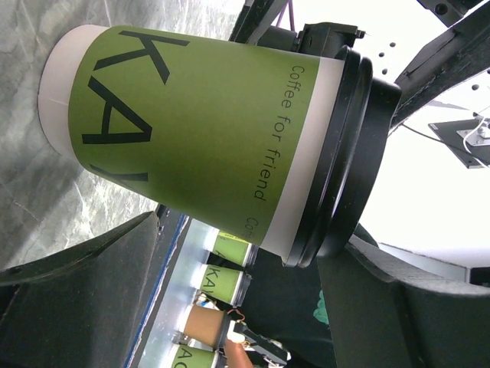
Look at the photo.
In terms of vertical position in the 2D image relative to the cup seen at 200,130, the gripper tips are further down.
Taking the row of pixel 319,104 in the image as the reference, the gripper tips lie below it.
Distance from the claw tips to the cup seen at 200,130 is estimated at 2.6 inches.
